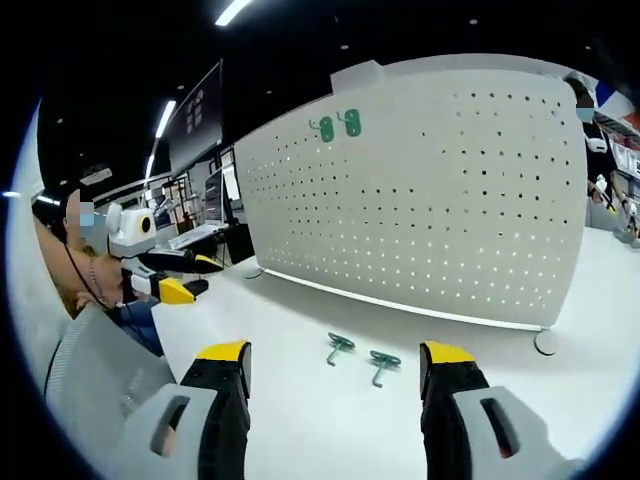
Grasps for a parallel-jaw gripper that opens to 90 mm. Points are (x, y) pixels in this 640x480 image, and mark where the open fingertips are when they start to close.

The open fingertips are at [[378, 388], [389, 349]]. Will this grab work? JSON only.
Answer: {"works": true}

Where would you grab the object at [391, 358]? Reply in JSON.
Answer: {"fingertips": [[361, 357], [409, 365]]}

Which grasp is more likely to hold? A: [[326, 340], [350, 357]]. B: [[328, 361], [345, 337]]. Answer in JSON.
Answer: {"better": "B", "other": "slips"}

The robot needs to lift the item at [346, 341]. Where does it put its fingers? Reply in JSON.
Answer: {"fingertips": [[320, 350], [353, 335]]}

